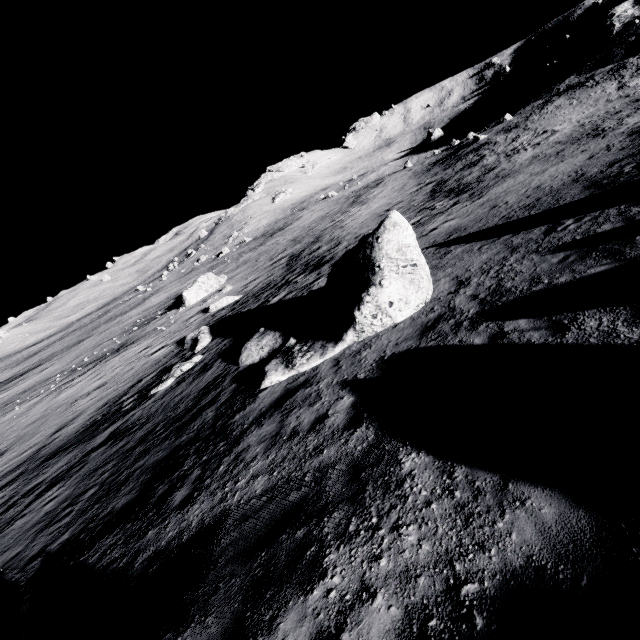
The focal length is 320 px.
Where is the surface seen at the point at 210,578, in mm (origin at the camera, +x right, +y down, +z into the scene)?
(-1583, 3736, 4625)

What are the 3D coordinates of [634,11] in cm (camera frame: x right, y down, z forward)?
(4985, -4890, 5072)

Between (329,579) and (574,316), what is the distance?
19.6ft

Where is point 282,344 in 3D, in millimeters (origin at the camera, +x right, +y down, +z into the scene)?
(-1450, 947, 12375)

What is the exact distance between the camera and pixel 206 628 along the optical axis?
3.90 m

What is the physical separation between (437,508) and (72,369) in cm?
3849

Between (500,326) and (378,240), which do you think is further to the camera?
(378,240)

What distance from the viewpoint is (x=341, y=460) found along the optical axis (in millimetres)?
5668

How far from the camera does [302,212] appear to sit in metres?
77.3

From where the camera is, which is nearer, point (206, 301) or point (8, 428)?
point (8, 428)

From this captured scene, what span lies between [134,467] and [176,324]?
22.0 meters

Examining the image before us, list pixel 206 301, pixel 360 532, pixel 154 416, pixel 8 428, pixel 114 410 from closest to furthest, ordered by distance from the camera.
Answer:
pixel 360 532
pixel 154 416
pixel 114 410
pixel 8 428
pixel 206 301

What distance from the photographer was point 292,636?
11.0ft

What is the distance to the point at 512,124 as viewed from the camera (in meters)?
42.5

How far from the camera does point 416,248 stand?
32.4ft

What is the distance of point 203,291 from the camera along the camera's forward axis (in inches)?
1463

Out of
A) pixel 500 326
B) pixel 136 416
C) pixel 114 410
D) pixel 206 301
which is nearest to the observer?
pixel 500 326

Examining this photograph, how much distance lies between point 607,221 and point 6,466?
27.3 m

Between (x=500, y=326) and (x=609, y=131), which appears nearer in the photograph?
(x=500, y=326)

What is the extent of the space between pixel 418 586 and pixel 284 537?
207cm

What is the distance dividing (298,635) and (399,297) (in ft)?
24.9

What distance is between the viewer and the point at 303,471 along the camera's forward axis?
591 centimetres

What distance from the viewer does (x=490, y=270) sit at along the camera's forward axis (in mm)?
9570
